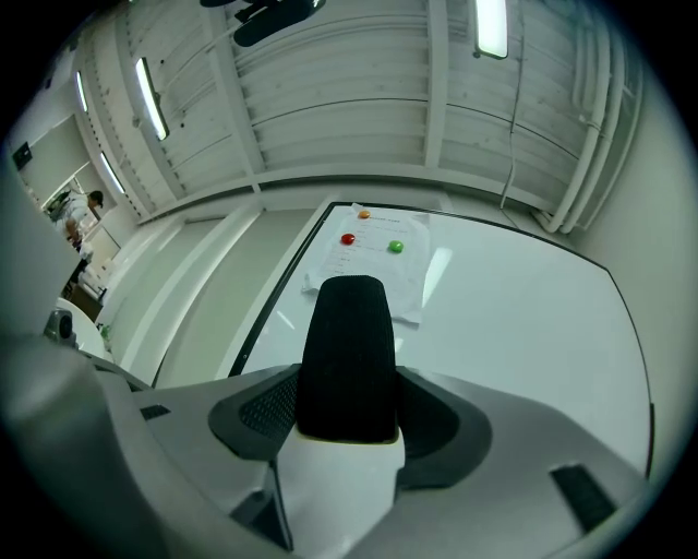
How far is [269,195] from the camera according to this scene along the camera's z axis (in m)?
1.512

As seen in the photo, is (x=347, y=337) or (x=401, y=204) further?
(x=401, y=204)

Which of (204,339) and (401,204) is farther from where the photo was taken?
(401,204)

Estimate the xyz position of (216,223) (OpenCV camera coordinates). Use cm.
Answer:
(-175.7, -77.2, 179.3)

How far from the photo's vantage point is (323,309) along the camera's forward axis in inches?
4.36

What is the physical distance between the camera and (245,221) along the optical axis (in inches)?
57.44

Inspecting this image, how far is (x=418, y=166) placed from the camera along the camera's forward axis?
108.4cm

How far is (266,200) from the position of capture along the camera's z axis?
156.2 centimetres

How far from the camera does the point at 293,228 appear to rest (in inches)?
54.15

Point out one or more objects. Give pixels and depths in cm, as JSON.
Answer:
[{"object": "orange magnet", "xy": [362, 214], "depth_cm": 40.8}, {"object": "red magnet", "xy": [349, 239], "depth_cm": 34.4}, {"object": "green magnet", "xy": [395, 249], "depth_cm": 31.7}]

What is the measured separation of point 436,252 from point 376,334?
280 mm

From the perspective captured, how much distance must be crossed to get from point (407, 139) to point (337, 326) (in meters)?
1.649

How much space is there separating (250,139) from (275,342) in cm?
208.6

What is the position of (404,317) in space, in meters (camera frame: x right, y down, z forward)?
(0.083, 0.053, 0.233)

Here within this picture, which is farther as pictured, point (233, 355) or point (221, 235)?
point (221, 235)

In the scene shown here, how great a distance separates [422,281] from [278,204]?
68.97 inches

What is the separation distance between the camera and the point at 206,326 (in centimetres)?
85.6

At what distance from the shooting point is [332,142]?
4.137 ft
